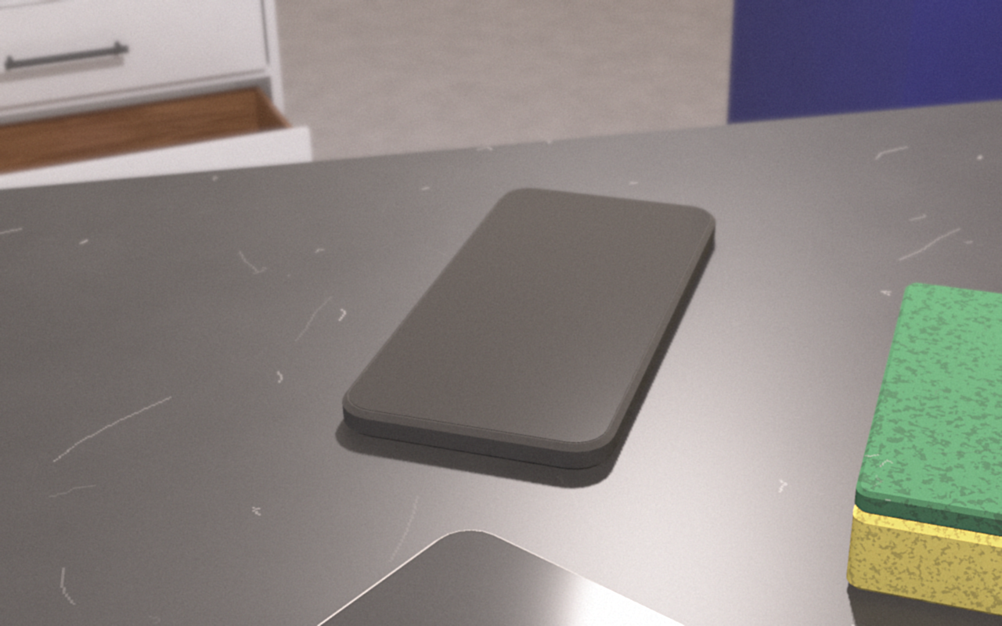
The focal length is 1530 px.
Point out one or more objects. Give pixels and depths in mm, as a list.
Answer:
- phone (537, 330): 447 mm

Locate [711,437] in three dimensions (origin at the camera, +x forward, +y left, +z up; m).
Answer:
(0.410, -0.056, -0.033)

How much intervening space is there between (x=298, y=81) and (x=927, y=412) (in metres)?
2.83

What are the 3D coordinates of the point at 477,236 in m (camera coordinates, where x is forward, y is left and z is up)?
(0.504, 0.008, 0.025)

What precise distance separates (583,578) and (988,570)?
0.291ft

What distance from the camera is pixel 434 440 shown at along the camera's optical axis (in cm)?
40.5

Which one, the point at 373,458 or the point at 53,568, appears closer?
the point at 53,568

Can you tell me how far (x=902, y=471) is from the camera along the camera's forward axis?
0.34 metres

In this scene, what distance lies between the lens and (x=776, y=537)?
1.216 feet

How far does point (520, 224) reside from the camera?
512 mm

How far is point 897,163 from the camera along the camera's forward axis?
57.4cm

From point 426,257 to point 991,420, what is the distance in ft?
0.68

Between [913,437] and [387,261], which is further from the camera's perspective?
[387,261]

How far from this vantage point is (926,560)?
13.42 inches

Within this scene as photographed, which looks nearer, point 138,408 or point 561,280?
point 138,408

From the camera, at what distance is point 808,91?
1923 millimetres

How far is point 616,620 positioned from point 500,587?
0.03 m

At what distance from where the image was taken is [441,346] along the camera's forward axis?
440 millimetres
